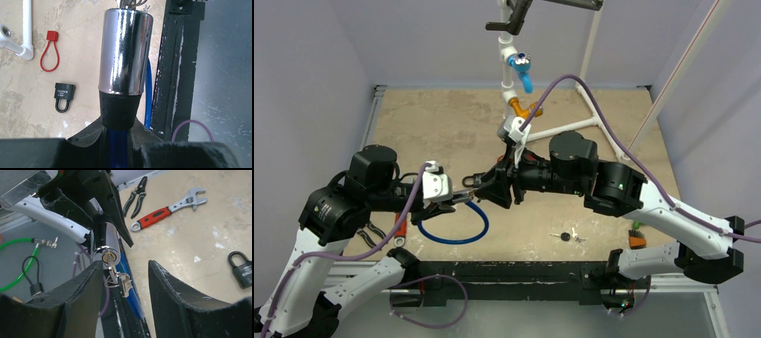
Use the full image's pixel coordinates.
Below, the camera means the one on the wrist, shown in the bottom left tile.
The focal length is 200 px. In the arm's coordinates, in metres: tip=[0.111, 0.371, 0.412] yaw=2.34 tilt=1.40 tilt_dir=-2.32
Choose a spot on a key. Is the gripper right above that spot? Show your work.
Key: pixel (112, 265)
Where the gripper would land: (171, 329)
Offset right in the image ~ -0.014 m
Offset up in the image ~ 0.006 m
Image right, in the arm's axes = (cos(yaw), sin(yaw)) = (cos(2.34), sin(2.34)) = (-0.696, 0.718)
Image up, in the arm's axes = (-sin(yaw), cos(yaw)) = (-0.718, -0.696)
Move = offset right * image right + offset up * image up = -0.014 * (-0.696, 0.718) + 0.006 * (-0.718, -0.696) = (0.005, -0.014) m
New position = tip + move = (0.111, 0.371) + (0.005, -0.014) = (0.116, 0.357) m
Distance to move = sqrt(0.005**2 + (-0.014)**2) = 0.015 m
Lined up (within 0.02 m)? 0.015 < 0.02, so yes
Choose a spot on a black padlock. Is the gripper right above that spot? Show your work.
Black padlock: pixel (247, 271)
Where the gripper would land: (171, 329)
Offset right in the image ~ 0.191 m
Offset up in the image ~ 0.111 m
Image right, in the arm's axes = (cos(yaw), sin(yaw)) = (cos(2.34), sin(2.34)) = (-0.696, 0.718)
Image up, in the arm's axes = (-sin(yaw), cos(yaw)) = (-0.718, -0.696)
Move = offset right * image right + offset up * image up = 0.191 * (-0.696, 0.718) + 0.111 * (-0.718, -0.696) = (-0.213, 0.060) m
New position = tip + move = (0.111, 0.371) + (-0.213, 0.060) = (-0.102, 0.431) m
Distance to move = sqrt((-0.213)**2 + 0.060**2) = 0.221 m
Lined up (within 0.02 m)? 0.221 >= 0.02, so no
